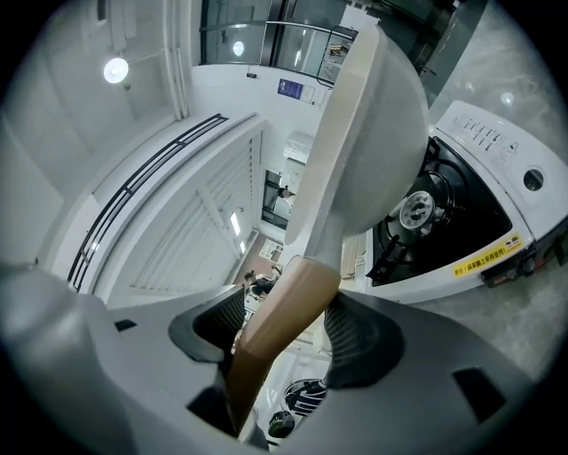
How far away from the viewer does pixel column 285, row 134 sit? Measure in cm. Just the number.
246

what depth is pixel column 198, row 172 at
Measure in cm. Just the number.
151

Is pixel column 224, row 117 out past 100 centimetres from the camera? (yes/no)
Yes

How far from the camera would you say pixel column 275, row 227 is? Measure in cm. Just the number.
552

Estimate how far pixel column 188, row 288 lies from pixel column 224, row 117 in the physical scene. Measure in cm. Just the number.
422

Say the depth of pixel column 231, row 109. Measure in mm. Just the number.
2310

